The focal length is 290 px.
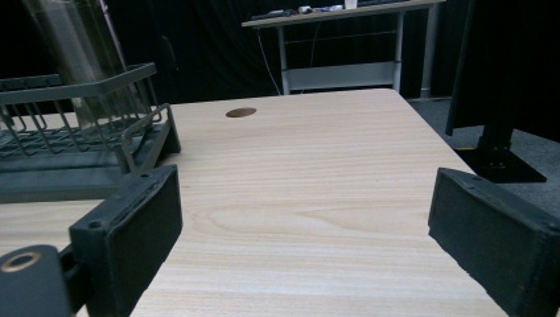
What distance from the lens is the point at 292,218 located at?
0.212 m

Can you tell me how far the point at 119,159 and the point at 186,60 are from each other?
185.7 centimetres

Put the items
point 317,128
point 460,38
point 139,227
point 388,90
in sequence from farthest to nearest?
point 460,38 → point 388,90 → point 317,128 → point 139,227

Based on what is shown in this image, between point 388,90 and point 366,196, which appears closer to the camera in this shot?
point 366,196

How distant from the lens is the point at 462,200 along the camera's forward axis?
81 millimetres

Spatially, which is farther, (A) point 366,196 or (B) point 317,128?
(B) point 317,128

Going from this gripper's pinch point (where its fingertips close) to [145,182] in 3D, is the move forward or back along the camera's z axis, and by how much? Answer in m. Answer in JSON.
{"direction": "back", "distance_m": 0.031}

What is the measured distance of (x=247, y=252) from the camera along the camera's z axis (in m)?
0.186

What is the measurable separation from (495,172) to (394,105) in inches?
44.77

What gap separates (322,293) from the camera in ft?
0.503

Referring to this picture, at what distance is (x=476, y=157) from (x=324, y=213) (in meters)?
1.445

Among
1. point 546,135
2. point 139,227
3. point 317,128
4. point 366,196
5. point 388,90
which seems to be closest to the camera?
point 139,227

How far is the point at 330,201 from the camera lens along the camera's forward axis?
22.5 cm

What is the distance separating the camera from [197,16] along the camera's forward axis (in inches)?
83.48

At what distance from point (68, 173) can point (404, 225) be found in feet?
0.998

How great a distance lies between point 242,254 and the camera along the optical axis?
0.609 feet

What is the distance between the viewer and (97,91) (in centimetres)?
21.9

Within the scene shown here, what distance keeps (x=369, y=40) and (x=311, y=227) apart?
82.70 inches

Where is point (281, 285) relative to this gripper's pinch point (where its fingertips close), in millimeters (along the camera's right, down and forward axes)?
(-7, 65, 48)

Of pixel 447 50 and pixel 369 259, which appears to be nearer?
pixel 369 259

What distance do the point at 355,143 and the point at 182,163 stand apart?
191 millimetres

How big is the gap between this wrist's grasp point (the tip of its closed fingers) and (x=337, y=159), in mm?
180

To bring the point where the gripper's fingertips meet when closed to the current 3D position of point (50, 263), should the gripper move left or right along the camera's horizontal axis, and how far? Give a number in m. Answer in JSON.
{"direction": "left", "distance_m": 0.052}

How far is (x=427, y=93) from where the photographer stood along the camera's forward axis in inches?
88.46

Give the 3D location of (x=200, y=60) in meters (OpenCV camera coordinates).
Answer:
(-0.603, -0.744, 2.174)

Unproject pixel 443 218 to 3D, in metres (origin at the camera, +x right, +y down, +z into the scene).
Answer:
(0.052, 0.019, 0.090)

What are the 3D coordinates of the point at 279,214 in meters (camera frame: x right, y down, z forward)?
(0.000, 0.043, 0.217)
